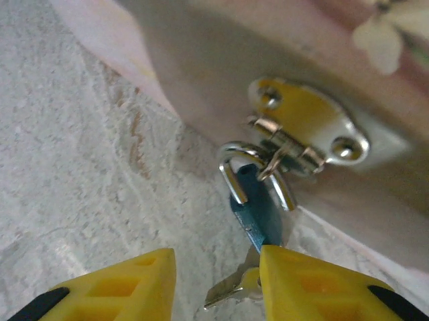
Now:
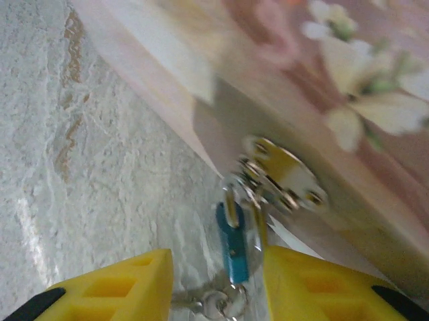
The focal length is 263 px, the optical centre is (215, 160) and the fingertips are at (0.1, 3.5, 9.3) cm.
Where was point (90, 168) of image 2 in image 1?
[167, 158]
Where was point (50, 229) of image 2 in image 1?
[149, 229]
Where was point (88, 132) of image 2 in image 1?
[152, 123]
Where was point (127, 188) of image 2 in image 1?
[212, 167]
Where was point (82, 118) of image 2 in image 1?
[140, 110]
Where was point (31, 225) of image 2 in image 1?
[129, 231]
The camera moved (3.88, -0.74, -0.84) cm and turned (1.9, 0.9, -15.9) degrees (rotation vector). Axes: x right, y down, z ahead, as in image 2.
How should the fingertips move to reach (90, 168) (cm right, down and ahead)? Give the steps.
Same point in image 1: (167, 158)
Lens distortion: small
With the camera's turn undone = (167, 158) rotated by (-1.9, -0.9, 15.9) degrees = (164, 153)
Disparity in x = 164 - 90 = 74 px
Pixels from centre = 164 - 215 = -51 px
Depth = (focal length * move right - pixels from centre * move ahead) / disparity = (263 * 3.88 - (-51) * (-0.84)) / 74 = (1020.44 - 42.84) / 74 = 977.6 / 74 = 13.2 cm
Right of the camera = (x - centre x) * depth / focal length = (90 - 215) * 13.2 / 263 = -6.3 cm
Down from the camera = (y - centre y) * depth / focal length = (168 - 160) * 13.2 / 263 = 0.4 cm
From the fingertips = (right, down, depth) - fingertips = (-6.3, 0.4, 13.2) - (0.1, 3.5, 9.3) = (-6.4, -3.1, 3.9) cm
Would the fingertips close on that exact spot? no
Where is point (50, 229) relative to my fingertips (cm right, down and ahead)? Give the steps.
Same point in image 1: (149, 229)
Lens distortion: small
With the camera's turn undone = (149, 229) rotated by (-1.9, -0.9, 15.9) degrees = (126, 217)
Disparity in x = 126 - 50 = 76 px
Pixels from centre = 126 - 215 = -89 px
Depth = (focal length * move right - pixels from centre * move ahead) / disparity = (263 * 3.88 - (-89) * (-0.84)) / 76 = (1020.44 - 74.76) / 76 = 945.68 / 76 = 12.4 cm
Right of the camera = (x - centre x) * depth / focal length = (50 - 215) * 12.4 / 263 = -7.8 cm
Down from the camera = (y - centre y) * depth / focal length = (229 - 160) * 12.4 / 263 = 3.3 cm
From the fingertips = (right, down, depth) - fingertips = (-7.8, 3.3, 12.4) - (0.1, 3.5, 9.3) = (-7.9, -0.2, 3.1) cm
Would the fingertips close on that exact spot? no
